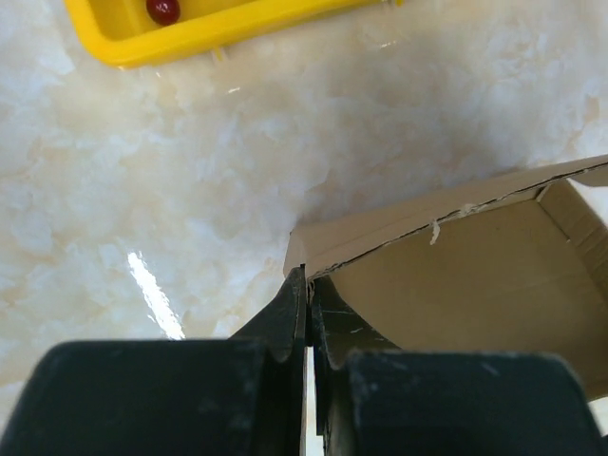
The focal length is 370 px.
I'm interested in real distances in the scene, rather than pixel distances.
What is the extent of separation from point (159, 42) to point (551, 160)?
285 mm

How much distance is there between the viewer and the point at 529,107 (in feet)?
0.910

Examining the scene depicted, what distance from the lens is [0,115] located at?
0.240 meters

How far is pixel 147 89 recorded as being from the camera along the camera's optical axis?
0.809 ft

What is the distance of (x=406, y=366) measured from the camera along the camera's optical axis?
33 millimetres

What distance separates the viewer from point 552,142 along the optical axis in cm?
28.3

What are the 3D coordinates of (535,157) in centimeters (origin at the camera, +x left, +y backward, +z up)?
(-17.5, -28.3, 5.5)

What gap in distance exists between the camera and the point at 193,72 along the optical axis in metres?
0.248

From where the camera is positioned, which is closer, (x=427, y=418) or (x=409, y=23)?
(x=427, y=418)

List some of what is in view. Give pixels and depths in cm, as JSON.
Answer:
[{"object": "paper box", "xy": [475, 275], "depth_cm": 26.7}]

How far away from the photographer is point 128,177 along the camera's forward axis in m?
0.253

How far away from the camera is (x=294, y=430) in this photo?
0.067 m

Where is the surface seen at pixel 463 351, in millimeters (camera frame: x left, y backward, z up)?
(-14, -34, -11)

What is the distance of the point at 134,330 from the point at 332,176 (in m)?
0.182

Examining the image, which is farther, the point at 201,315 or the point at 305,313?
the point at 201,315

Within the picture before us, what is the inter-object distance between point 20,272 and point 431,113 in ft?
1.024

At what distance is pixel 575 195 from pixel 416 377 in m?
0.301
